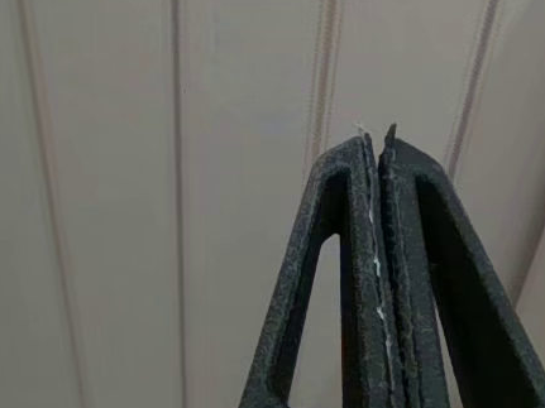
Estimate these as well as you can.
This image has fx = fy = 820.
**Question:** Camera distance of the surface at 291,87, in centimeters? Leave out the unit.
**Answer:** 67

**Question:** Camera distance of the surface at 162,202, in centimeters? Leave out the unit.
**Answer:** 76

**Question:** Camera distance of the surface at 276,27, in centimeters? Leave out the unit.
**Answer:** 63

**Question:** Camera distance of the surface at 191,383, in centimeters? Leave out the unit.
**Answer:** 93

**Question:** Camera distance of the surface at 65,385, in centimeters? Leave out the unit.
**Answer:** 94

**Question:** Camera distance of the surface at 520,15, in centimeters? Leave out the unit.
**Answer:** 61

